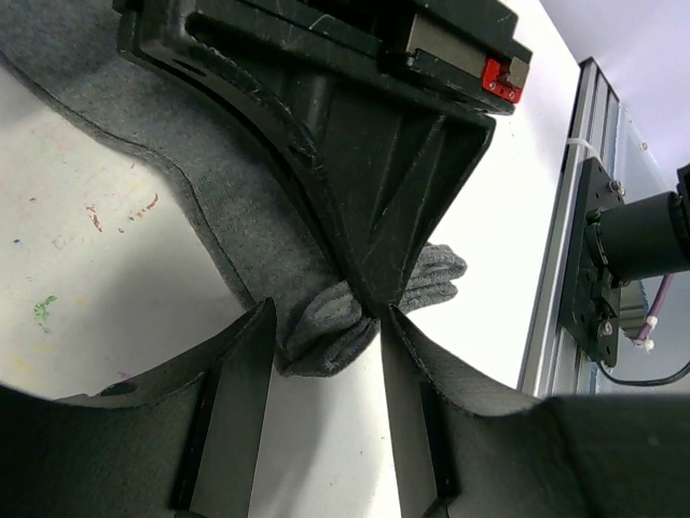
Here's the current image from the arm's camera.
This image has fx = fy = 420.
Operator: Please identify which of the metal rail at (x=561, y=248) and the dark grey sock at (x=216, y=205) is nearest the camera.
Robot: dark grey sock
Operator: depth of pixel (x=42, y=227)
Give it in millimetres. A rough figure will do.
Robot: 125
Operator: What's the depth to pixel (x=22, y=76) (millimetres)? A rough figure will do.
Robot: 131
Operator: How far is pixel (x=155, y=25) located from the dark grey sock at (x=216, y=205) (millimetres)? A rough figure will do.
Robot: 88
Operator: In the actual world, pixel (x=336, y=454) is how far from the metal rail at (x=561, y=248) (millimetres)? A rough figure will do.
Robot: 250
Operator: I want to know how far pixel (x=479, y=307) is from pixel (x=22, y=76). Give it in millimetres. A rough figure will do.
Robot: 232
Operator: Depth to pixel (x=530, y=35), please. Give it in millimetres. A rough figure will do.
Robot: 414
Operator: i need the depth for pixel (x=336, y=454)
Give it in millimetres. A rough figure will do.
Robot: 167
